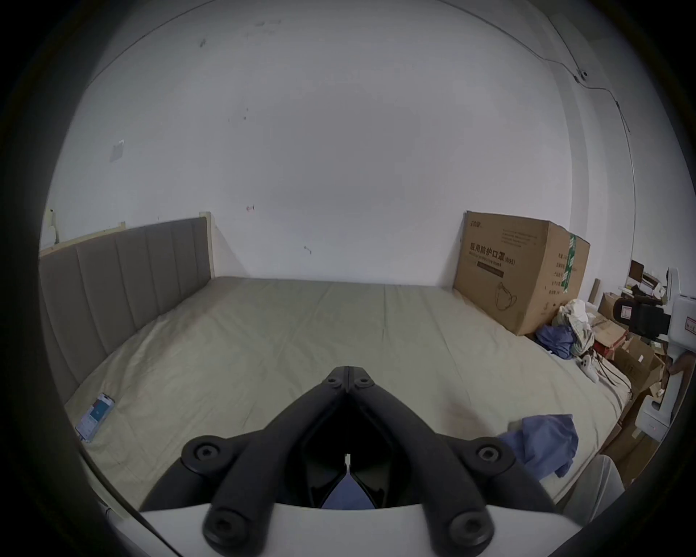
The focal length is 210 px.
(1) depth of pixel [310, 243]
Solution: 109.2 centimetres.
(2) What's nearer the camera in this picture, pixel [354, 344] or pixel [257, 221]?
Solution: Pixel [354, 344].
(3) Tell me how far into the scene pixel [403, 156] sits, measured from the camera.
Solution: 97.4 centimetres.
(4) Roughly how far is pixel [310, 243] from pixel [354, 344] in the actual scene?
Solution: 66.9 centimetres.
(5) What's the distance to pixel [522, 218] from the camera position?
Solution: 65.9 centimetres.
(6) Guess how far pixel [353, 231] is from the lens.
Solution: 109.1 centimetres.
(7) How far do you reckon pixel [198, 364] is from pixel [257, 221]?
Solution: 82.4 centimetres.
(8) From the camera, how far is pixel [198, 364]?
Solution: 41.3 centimetres.
